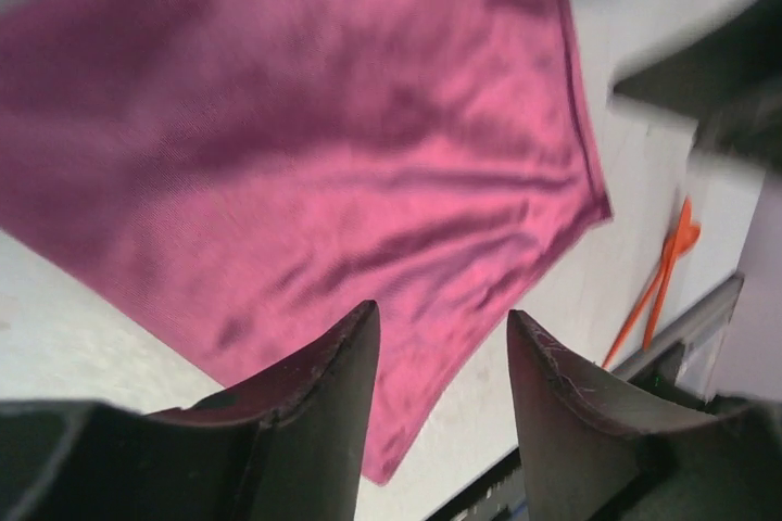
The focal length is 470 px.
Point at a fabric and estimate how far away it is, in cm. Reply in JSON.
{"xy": [269, 160], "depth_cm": 17.1}
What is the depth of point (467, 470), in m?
0.359
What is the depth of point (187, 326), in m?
0.173
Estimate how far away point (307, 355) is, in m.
0.101
